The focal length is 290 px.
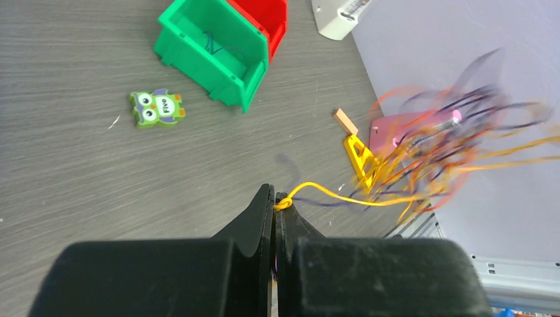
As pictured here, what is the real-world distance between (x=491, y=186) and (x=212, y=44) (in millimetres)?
738

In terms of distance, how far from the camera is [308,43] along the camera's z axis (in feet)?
2.251

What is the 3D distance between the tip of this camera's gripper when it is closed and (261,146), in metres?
0.380

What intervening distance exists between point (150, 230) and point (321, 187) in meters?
0.337

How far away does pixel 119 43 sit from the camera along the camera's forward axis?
16.39 inches

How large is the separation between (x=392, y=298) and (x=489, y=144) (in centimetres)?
83.3

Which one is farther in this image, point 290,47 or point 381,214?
point 381,214

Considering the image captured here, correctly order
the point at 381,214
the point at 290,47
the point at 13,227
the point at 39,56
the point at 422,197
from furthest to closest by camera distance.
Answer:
1. the point at 422,197
2. the point at 381,214
3. the point at 290,47
4. the point at 39,56
5. the point at 13,227

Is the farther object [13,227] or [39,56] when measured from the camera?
[39,56]

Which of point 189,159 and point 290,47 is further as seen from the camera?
point 290,47

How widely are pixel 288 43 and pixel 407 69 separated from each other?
0.363 m

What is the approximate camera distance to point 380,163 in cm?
71.0

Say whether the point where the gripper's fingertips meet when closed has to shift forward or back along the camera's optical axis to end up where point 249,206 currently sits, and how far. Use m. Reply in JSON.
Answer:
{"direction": "back", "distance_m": 0.039}

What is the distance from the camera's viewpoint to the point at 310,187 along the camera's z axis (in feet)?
1.884

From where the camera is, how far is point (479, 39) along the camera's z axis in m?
0.653

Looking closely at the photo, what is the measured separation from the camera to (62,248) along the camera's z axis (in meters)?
0.320

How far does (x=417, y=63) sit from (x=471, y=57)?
0.128 meters

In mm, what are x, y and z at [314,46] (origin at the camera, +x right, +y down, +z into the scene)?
(85, -277, 699)

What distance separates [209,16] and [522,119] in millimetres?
698

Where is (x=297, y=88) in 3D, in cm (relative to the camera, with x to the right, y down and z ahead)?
(3.8, -15.5, 62.4)

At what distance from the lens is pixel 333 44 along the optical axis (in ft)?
2.465

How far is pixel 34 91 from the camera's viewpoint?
1.119 ft

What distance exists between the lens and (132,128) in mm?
398

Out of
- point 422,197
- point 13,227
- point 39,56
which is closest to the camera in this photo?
point 13,227

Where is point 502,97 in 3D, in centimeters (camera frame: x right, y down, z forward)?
(51.3, -14.3, 65.1)

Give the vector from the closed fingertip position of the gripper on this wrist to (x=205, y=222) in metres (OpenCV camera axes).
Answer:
(-0.108, 0.077, 0.278)

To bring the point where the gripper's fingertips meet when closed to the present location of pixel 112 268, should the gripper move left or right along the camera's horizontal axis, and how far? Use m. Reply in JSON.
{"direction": "left", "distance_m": 0.016}
